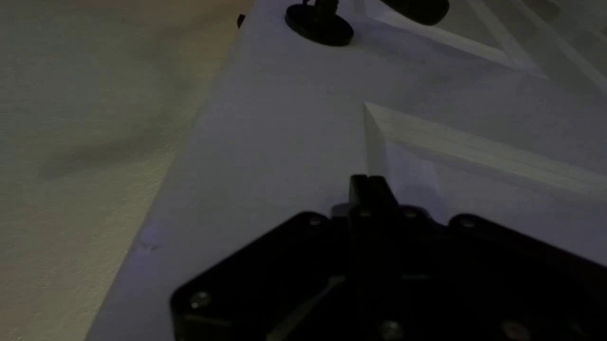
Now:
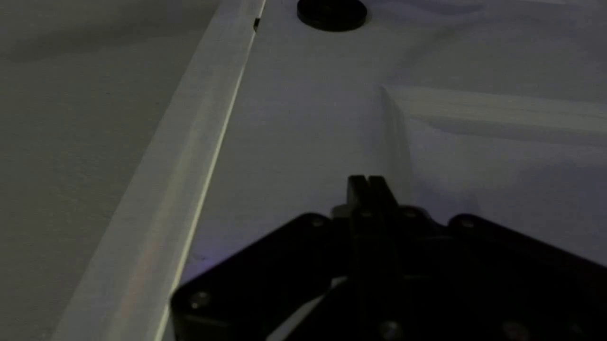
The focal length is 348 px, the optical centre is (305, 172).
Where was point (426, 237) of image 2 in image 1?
on the gripper
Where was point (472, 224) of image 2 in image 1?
on the gripper
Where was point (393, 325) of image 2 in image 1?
on the gripper
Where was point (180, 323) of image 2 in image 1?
on the gripper
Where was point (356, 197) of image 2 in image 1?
on the gripper
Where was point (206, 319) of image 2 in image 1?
on the gripper
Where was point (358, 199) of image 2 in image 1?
on the gripper
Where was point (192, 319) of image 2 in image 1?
on the gripper
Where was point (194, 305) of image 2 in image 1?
on the gripper
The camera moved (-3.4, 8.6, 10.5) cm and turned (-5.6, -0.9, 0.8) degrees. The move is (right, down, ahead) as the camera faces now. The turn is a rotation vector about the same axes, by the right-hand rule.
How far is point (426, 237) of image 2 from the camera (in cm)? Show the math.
Same point in image 1: it moves with the camera, so can't triangulate
Estimated depth ≈ 11.2 cm
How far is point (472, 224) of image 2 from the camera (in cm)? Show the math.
Same point in image 1: it moves with the camera, so can't triangulate
Estimated depth ≈ 12.2 cm
